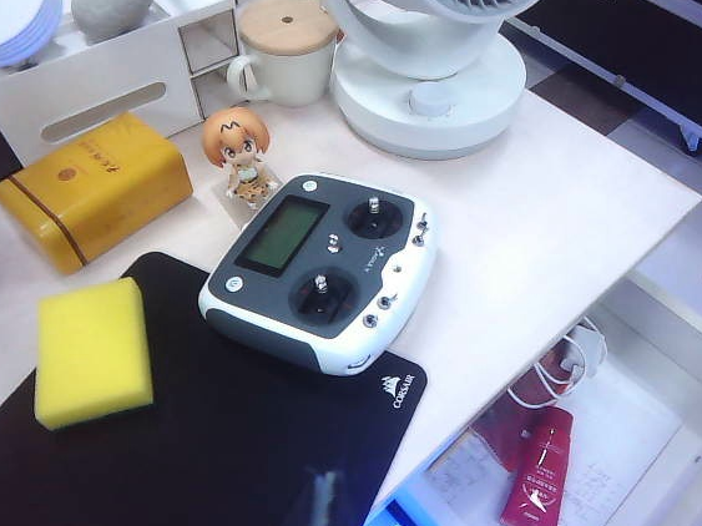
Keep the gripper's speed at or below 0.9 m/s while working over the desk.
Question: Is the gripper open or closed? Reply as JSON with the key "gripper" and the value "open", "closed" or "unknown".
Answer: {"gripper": "unknown"}

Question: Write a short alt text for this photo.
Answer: Cluttered white desk above an open drawer

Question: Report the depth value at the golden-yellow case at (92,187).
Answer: 0.478 meters.

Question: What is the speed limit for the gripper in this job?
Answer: 0.9 m/s

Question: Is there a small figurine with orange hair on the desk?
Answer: Yes, there is.

